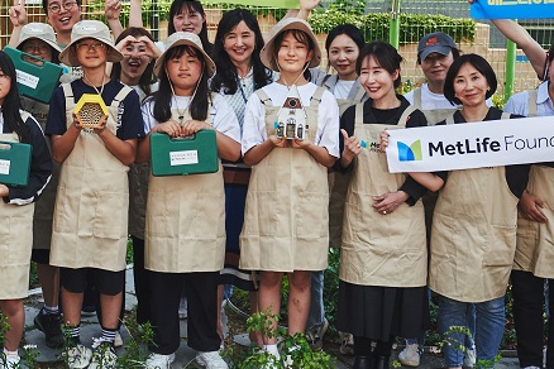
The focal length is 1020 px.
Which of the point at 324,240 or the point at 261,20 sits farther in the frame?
the point at 261,20

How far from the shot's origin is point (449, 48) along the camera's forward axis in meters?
6.14

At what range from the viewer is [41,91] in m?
5.73

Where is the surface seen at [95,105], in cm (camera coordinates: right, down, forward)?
(-93, -40, 516)

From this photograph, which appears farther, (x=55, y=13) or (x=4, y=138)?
(x=55, y=13)

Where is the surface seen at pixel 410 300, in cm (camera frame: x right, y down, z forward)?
(70, 61, 552)

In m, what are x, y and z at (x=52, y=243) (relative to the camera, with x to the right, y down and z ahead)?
(-1.22, 0.32, 5.49)

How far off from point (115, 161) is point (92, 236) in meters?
0.43

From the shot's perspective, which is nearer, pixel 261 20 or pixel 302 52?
pixel 302 52

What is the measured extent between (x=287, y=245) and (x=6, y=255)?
1.49 m

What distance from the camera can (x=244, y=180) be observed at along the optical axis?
583cm

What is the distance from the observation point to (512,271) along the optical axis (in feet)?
18.7

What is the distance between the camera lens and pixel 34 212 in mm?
5814

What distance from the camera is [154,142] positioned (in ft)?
17.0

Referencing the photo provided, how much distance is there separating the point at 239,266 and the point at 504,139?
1.58 meters

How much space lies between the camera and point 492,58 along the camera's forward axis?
1118 centimetres

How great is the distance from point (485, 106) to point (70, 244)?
7.59 feet

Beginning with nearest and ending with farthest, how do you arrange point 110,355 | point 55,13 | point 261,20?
1. point 110,355
2. point 55,13
3. point 261,20

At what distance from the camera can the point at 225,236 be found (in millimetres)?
5740

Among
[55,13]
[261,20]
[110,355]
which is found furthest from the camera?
[261,20]

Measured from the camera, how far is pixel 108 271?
5.58 metres

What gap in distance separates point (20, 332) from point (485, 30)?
8966mm

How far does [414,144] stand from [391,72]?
428 millimetres
